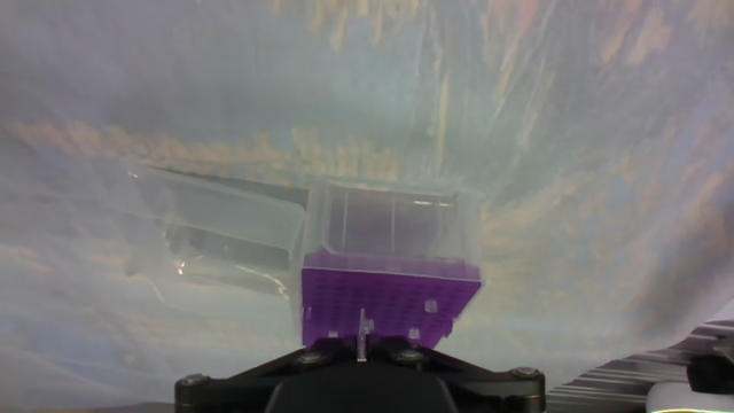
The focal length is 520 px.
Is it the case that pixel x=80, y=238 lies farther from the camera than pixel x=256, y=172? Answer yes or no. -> Yes.
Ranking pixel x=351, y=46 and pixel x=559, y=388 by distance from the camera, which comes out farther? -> Pixel x=559, y=388 sits farther back.
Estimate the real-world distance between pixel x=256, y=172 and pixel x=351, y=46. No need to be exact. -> It's about 9 centimeters.
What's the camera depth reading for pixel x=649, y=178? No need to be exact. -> It's about 23 centimeters away.
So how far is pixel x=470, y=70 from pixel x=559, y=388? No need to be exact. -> Roughly 54 centimeters in a straight line.
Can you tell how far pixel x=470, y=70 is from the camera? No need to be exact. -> 18 centimeters from the camera.
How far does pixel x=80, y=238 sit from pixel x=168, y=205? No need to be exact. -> approx 7 centimeters
